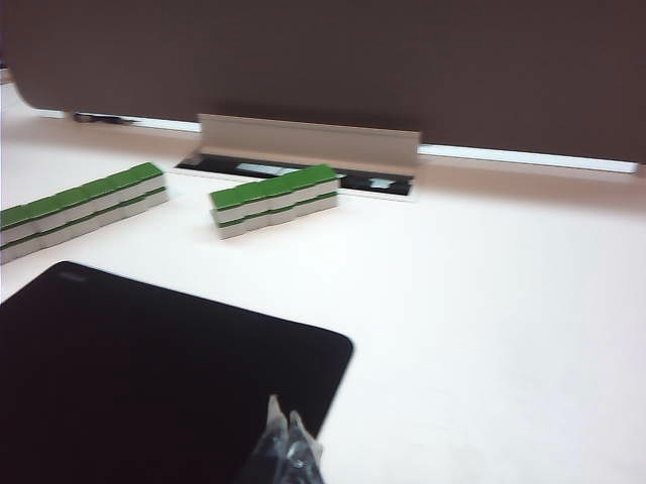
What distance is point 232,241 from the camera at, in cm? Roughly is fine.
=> 56 cm
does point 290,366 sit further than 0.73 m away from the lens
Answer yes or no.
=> no
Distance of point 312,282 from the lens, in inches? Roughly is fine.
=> 19 in
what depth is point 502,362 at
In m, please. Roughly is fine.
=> 0.40 m
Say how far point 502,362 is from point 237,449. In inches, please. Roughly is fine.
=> 9 in
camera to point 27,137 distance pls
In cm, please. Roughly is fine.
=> 85 cm
